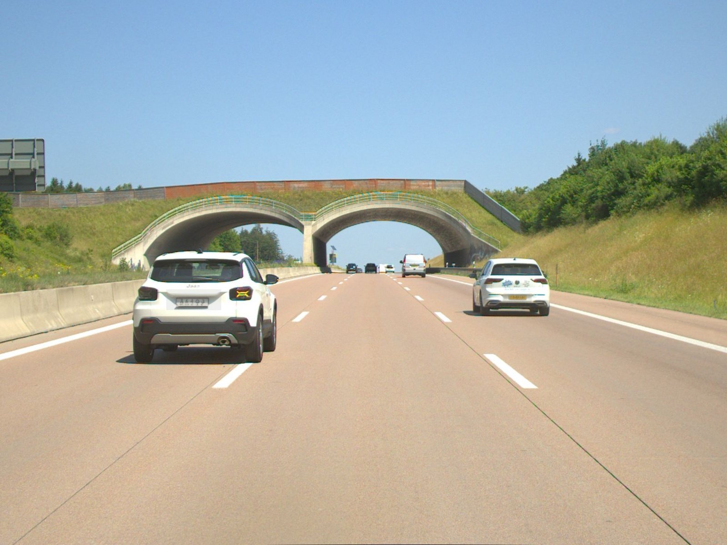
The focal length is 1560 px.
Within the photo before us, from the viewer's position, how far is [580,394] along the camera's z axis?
55.5 feet

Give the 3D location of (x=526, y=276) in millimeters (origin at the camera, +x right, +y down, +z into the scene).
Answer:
(3896, 101, 37105)

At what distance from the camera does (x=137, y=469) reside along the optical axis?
36.1ft

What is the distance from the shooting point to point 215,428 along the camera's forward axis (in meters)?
13.6

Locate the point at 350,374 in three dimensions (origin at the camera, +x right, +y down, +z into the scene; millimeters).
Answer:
(-170, 1272, 19481)

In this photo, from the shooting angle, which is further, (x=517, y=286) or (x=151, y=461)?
(x=517, y=286)

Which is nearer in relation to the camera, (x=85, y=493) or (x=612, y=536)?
(x=612, y=536)

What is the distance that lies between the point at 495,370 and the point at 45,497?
11363 mm

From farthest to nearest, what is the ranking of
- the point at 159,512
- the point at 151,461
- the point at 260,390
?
the point at 260,390 > the point at 151,461 > the point at 159,512

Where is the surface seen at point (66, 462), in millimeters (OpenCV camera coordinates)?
(-2162, 1370, 11363)

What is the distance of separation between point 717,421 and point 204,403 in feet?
16.7

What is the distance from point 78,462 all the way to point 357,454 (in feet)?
6.86

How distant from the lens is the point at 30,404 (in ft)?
51.3

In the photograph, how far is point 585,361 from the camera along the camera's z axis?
870 inches

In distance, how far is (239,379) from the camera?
18.7 metres

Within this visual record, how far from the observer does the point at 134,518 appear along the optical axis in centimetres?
895

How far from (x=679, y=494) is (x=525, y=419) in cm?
446

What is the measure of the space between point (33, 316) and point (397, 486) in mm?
19646

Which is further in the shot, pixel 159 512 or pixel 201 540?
pixel 159 512

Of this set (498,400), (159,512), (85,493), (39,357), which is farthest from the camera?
(39,357)

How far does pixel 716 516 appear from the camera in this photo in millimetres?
9128

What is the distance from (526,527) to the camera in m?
8.77

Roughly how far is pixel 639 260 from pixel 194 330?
58.1 metres
